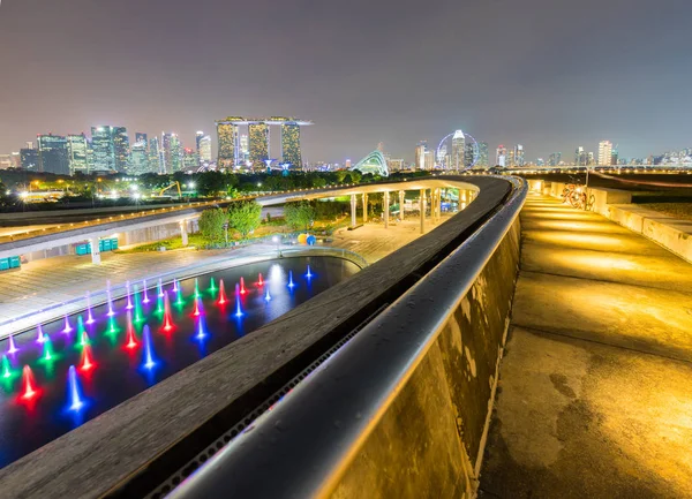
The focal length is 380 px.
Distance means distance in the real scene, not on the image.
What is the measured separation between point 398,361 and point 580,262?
7.89 meters

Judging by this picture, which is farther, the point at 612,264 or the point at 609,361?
the point at 612,264

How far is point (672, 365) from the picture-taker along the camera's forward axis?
3.39 metres

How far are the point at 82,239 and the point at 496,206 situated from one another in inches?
1282

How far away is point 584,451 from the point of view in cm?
234

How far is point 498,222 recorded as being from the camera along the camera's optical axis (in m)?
3.89

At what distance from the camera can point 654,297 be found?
5.29m

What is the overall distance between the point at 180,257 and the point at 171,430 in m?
38.7

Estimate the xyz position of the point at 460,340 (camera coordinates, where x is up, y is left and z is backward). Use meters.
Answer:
(-0.60, -0.76, -2.49)

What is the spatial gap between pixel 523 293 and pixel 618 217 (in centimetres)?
1053

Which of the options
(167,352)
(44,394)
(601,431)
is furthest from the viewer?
(167,352)

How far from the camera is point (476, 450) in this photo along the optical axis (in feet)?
7.31

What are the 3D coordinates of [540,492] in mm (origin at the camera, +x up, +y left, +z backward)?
(-1314, -1049, -2031)

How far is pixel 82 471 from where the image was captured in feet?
4.75

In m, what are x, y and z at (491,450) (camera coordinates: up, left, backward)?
(-1.24, -0.90, -2.33)

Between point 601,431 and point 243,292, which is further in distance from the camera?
point 243,292

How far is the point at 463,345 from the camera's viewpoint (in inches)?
98.9

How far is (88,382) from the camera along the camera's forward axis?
50.3ft

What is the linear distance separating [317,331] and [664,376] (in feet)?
10.6

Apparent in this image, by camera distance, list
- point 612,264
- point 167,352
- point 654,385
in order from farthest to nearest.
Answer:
point 167,352 > point 612,264 > point 654,385

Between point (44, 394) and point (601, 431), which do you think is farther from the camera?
point (44, 394)

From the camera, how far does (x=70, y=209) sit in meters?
69.8

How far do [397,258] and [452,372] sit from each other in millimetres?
1582
